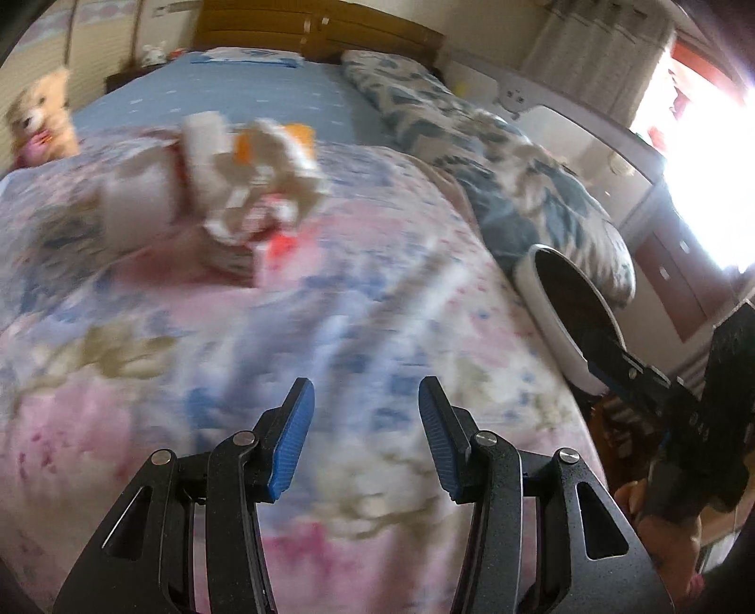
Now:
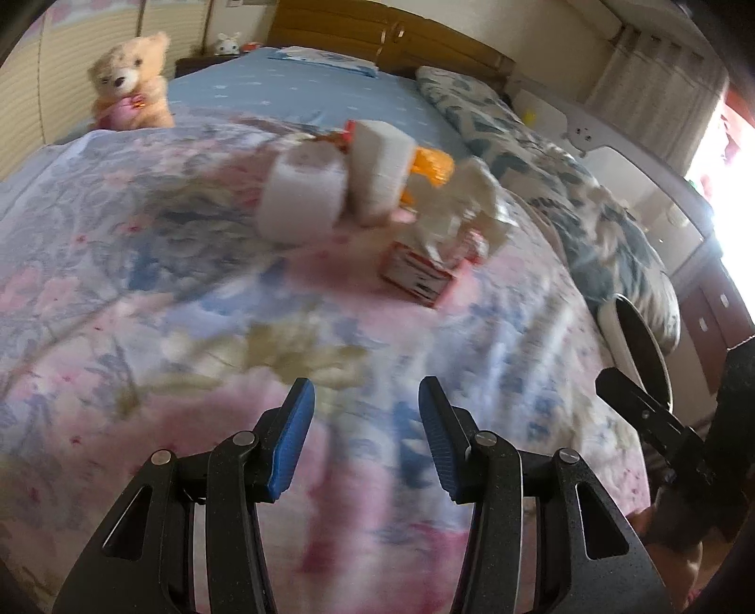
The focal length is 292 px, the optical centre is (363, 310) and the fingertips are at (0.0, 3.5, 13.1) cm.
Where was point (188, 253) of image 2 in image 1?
[56, 275]
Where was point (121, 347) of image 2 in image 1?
[11, 361]
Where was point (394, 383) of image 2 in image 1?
[195, 370]
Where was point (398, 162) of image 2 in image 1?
[214, 148]
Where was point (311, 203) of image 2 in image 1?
[137, 207]
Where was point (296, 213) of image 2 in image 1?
[126, 220]
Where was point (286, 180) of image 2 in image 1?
[112, 193]
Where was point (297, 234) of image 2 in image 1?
[132, 238]
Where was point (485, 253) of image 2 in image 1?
[291, 218]
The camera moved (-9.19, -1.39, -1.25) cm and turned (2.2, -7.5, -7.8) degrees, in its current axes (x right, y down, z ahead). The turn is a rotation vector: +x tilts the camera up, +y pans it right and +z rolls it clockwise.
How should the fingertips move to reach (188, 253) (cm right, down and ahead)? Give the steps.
In image 1: (56, 275)
Lens distortion: too large to triangulate
Depth by eye ≈ 16.9 cm
Right of the camera ≈ -11.8 cm
Down from the camera ≈ -3.8 cm
From the fingertips = (right, down, depth) − fingertips = (-11.8, -3.8, 16.9) − (0.0, 3.5, 13.1) = (-11.8, -7.3, 3.8) cm
Between the fingers? no
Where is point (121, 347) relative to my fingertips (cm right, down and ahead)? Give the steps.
In image 1: (11, 361)
Lens distortion: too large to triangulate
Depth by eye ≈ 11.7 cm
Right of the camera ≈ -13.2 cm
Down from the camera ≈ 2.0 cm
From the fingertips = (right, down, depth) − fingertips = (-13.2, 2.0, 11.7) − (0.0, 3.5, 13.1) = (-13.2, -1.5, -1.4) cm
Between the fingers? no
